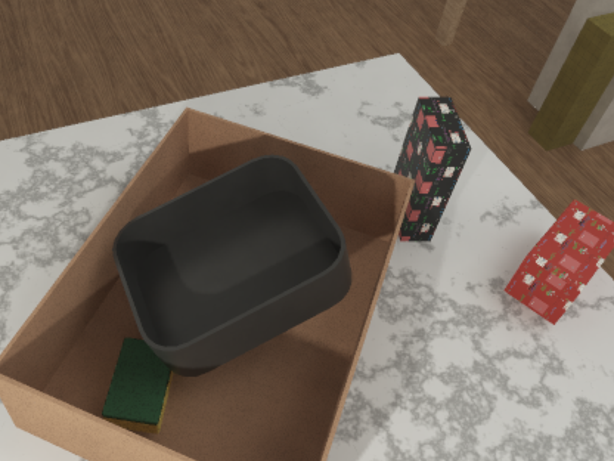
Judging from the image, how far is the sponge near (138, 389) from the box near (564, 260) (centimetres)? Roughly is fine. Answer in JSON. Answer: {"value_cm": 51}
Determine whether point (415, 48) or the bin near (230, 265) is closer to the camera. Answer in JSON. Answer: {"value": "bin near (230, 265)"}
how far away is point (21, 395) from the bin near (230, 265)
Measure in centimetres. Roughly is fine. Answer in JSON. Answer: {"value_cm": 26}
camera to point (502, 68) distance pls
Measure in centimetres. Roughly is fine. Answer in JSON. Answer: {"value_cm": 252}
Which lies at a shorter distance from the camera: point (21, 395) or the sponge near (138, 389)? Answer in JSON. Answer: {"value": "point (21, 395)"}
